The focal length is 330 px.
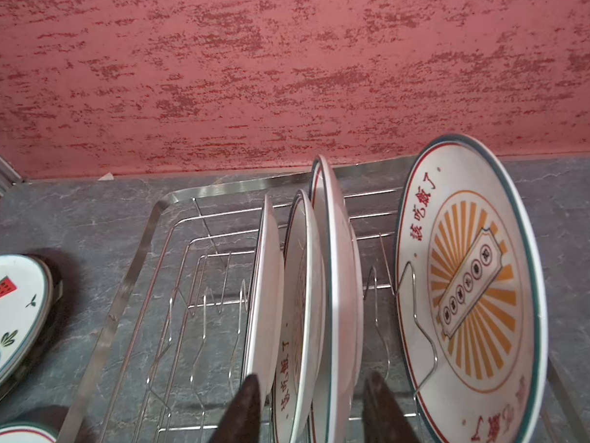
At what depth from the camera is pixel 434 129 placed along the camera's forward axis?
45.2 centimetres

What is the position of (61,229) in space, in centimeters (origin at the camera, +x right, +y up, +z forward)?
(-37.1, -1.1, 53.7)

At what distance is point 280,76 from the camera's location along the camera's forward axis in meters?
0.428

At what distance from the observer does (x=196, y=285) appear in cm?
41.9

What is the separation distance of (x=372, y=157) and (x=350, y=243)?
1.216 feet

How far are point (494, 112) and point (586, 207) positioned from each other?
0.495 ft

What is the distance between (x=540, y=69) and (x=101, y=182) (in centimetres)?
68.4

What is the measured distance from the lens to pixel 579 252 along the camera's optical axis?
0.341 metres

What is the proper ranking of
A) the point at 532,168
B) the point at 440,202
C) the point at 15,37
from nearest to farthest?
the point at 440,202
the point at 532,168
the point at 15,37

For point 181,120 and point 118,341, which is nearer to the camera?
point 118,341

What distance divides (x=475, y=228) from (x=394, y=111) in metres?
0.271

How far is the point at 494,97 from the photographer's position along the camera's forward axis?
40.4 centimetres

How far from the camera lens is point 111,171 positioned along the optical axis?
0.628 meters

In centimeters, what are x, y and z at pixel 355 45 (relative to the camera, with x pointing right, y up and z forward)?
(7.3, 19.9, 38.3)

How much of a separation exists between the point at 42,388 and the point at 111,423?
0.105m

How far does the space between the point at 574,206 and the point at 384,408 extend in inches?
17.05

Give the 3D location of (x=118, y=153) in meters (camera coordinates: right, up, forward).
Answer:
(-0.314, 0.115, 0.591)

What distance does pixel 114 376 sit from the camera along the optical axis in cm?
36.6

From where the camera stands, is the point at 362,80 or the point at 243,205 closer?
the point at 362,80

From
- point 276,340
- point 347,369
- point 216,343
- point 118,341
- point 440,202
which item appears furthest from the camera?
point 118,341

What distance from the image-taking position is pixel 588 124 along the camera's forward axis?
16.25 inches

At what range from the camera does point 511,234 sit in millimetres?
170

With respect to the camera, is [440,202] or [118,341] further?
[118,341]
